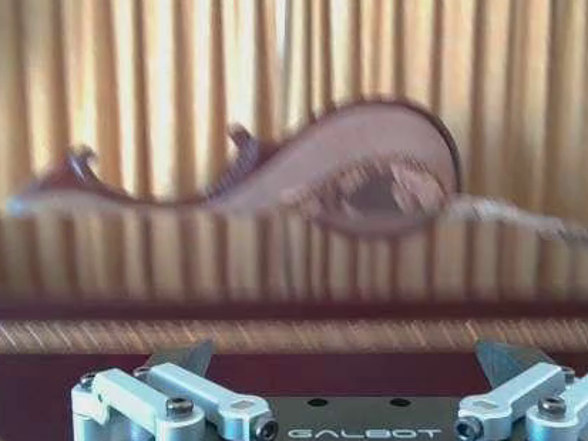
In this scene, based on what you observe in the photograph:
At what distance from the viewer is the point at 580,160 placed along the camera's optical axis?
8.494 feet

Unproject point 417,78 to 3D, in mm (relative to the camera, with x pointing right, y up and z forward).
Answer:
(574, 655, 2552)

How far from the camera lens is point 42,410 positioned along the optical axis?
0.456 m

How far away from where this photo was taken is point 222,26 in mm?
2486

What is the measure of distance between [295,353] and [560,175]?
8.284ft

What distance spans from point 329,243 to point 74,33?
7.568ft

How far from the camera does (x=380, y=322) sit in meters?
0.439

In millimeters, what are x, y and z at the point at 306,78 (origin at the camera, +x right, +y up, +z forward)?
(60, 641, 2521)

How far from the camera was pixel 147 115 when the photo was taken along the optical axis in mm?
2544

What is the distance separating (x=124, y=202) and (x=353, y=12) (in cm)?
133.6

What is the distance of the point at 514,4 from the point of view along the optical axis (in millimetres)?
2499

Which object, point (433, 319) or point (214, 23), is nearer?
point (433, 319)

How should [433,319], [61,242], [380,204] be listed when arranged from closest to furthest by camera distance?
[433,319] < [61,242] < [380,204]

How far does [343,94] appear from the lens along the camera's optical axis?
254.7 cm

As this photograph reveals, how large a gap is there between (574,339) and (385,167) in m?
1.368

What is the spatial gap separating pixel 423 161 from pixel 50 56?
5.661ft

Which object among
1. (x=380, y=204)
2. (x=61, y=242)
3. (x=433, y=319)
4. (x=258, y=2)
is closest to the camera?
(x=433, y=319)

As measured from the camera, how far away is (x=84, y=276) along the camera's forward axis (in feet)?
1.635

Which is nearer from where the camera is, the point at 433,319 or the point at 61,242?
the point at 433,319

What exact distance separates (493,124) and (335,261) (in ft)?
7.418

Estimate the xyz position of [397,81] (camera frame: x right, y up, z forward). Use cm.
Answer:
(48.1, 64.1, 255.5)

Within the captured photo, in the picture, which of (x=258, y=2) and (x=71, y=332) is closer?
(x=71, y=332)

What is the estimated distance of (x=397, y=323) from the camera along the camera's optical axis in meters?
0.438
